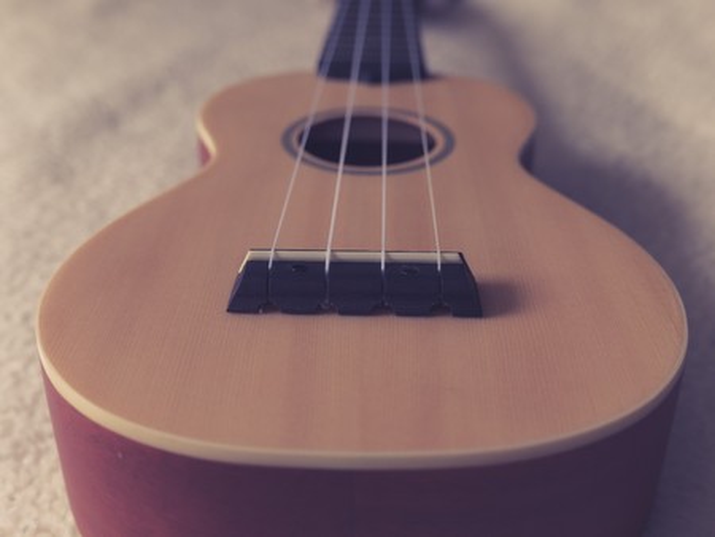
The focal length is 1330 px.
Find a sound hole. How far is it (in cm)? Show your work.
Location: (366, 142)
Endpoints: (297, 139), (434, 143)
Span in pixels = sqrt((434 - 297)^2 + (143 - 139)^2) = 137 px
True span ≈ 4.8 cm
Depth = focal length * true span / span in pixels = 1330 * 4.8 / 137 = 46.6 cm
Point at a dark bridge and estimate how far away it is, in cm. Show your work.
Location: (355, 282)
Endpoints: (237, 282), (475, 285)
Span in pixels = sqrt((475 - 237)^2 + (285 - 282)^2) = 238 px
True span ≈ 6.4 cm
Depth = focal length * true span / span in pixels = 1330 * 6.4 / 238 = 35.8 cm
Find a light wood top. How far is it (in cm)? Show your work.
Location: (386, 366)
Endpoints: (43, 304), (677, 304)
Span in pixels = 677 - 43 = 634 px
True span ≈ 16.7 cm
Depth = focal length * true span / span in pixels = 1330 * 16.7 / 634 = 35.0 cm
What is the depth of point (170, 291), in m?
0.366
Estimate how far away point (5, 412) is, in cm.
41.9
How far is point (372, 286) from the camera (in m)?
0.358
